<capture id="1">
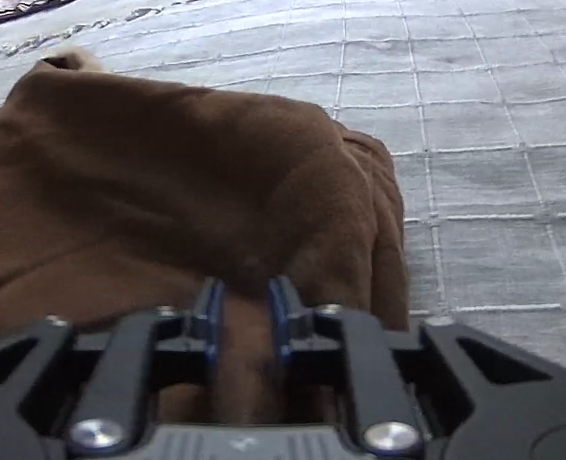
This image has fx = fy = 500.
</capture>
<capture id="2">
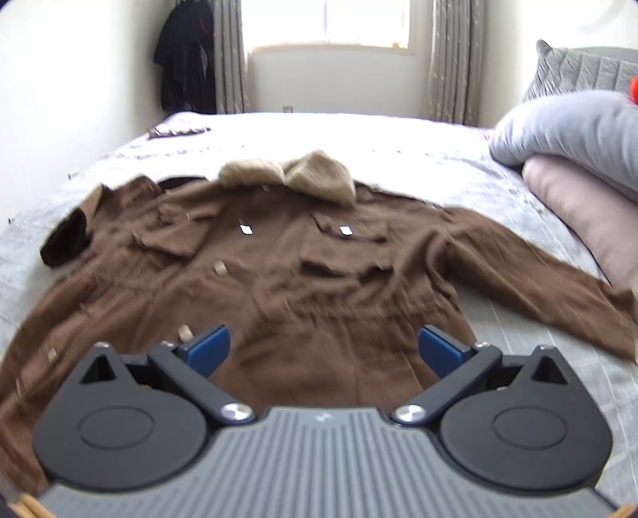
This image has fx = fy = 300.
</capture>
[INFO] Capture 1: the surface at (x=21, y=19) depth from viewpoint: 1.00 m.
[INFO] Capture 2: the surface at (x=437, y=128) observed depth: 1.26 m.
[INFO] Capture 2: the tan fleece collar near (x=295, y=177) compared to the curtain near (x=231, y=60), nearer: The tan fleece collar.
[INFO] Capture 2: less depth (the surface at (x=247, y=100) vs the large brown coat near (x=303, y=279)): The large brown coat near (x=303, y=279).
